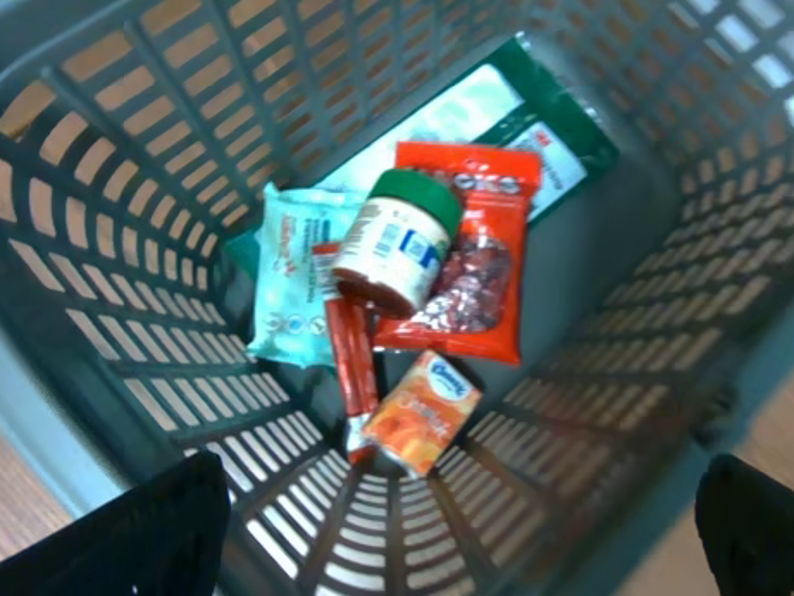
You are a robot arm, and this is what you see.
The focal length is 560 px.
Prompt: Is the 3 in opening of the gripper too small for the small orange packet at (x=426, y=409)?
Response: no

Prompt: Based on the photo, is the jar too wide to grip with fingers that open to 1 in?
Response: yes

Prompt: As seen in the frame, should the small orange packet be carried up or down to reach the jar?
Response: up

